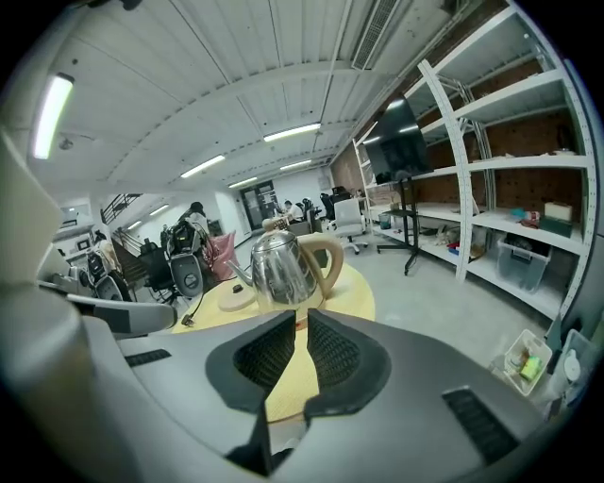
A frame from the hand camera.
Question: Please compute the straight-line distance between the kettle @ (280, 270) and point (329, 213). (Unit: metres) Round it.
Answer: 4.0

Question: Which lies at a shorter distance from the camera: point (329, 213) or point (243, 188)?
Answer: point (329, 213)

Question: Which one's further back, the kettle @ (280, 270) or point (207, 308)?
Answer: point (207, 308)

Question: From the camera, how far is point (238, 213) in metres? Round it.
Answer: 5.5

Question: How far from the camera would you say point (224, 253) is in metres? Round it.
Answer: 1.8

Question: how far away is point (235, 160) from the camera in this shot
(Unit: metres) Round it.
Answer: 3.9

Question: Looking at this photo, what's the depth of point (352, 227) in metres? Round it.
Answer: 2.3

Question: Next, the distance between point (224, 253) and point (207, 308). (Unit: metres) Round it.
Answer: 1.6

